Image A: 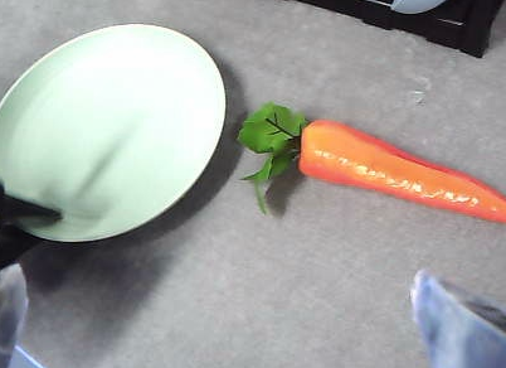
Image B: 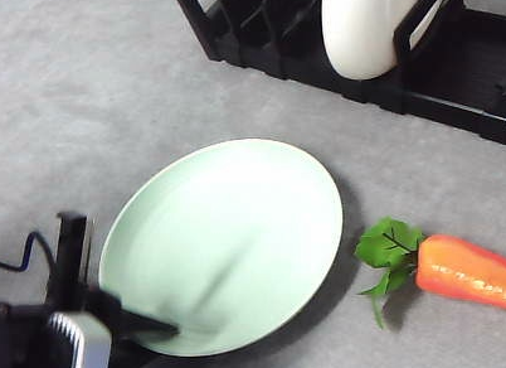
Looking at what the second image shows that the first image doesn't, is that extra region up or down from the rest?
Up.

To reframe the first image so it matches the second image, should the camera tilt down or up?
Up.

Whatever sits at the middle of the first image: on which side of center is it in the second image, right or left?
Right.

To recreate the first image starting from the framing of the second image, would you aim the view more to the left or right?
Right.

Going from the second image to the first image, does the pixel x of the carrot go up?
No.

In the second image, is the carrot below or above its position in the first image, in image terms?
Below.

